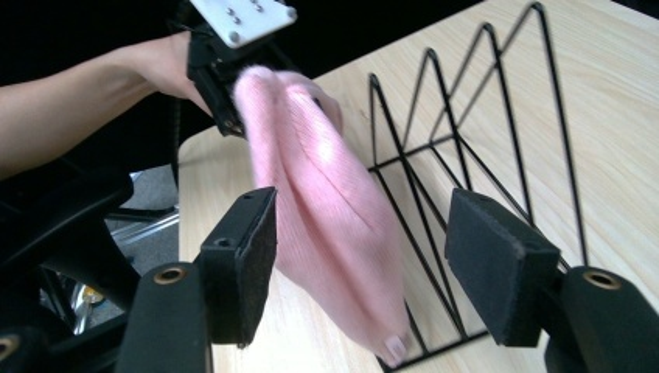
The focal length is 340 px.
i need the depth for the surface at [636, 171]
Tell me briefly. 276mm, roughly.
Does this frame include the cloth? Yep.
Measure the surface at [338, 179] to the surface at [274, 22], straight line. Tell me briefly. They're about 163mm apart.
